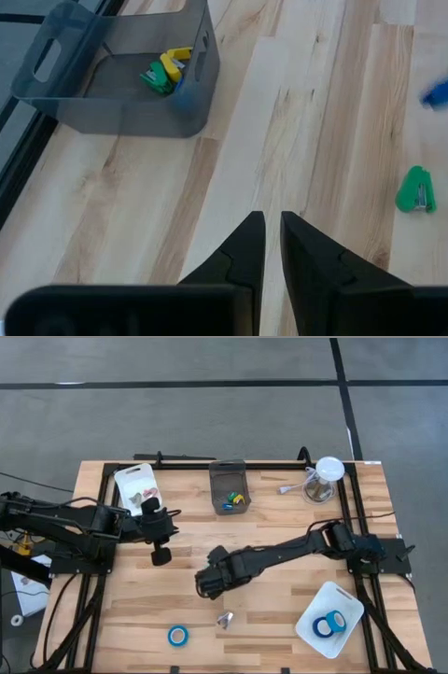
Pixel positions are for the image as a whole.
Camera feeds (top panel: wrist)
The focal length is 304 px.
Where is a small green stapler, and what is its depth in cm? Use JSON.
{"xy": [415, 190], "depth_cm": 25.4}
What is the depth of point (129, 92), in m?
0.380
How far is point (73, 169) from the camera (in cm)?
35.2
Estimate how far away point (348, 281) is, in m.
0.060
